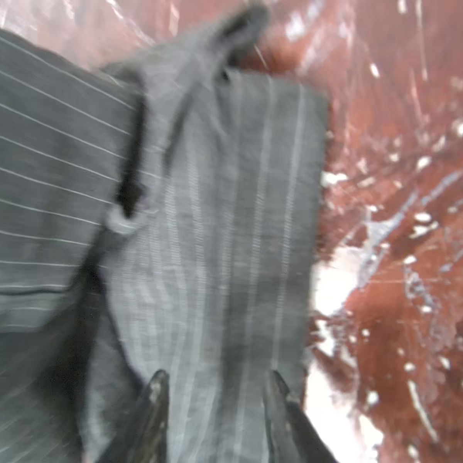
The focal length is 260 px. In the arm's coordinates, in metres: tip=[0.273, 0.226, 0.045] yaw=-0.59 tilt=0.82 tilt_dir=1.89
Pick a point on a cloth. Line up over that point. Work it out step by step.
Cloth: at (105, 203)
Where the gripper would land: (247, 355)
Offset right in the picture ≈ -0.069 m
Offset up in the picture ≈ 0.065 m
Picture right, in the arm's axes = (cos(yaw), sin(yaw)) = (cos(-0.59), sin(-0.59)) = (0.831, -0.556)
Picture up, in the arm's axes = (-sin(yaw), cos(yaw)) = (0.556, 0.831)
Move = offset right × picture right + offset up × picture up = -0.069 × (0.831, -0.556) + 0.065 × (0.556, 0.831) = (-0.021, 0.092) m
Goal = tip + move = (0.273, 0.226) + (-0.021, 0.092) = (0.252, 0.318) m
Length of the move = √((-0.021)² + 0.092²) = 0.094 m
Lined up already (within 0.02 m)? 0.094 ≥ 0.02, so no
